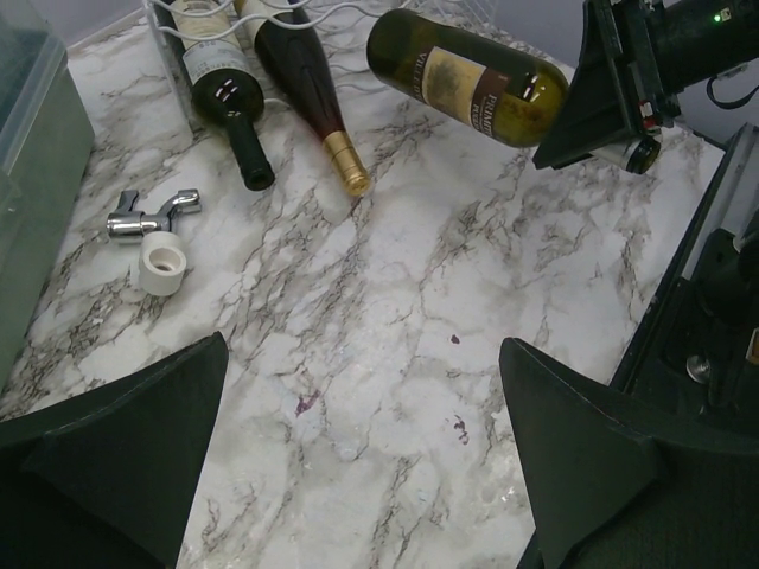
Where would you grab the white cap at pixel [161, 255], its right or left side, to pull it in toward the middle of the image?

right

To hold on to the white cap at pixel [161, 255] with a single half-width crop, which side should I cut away, left or right?

right

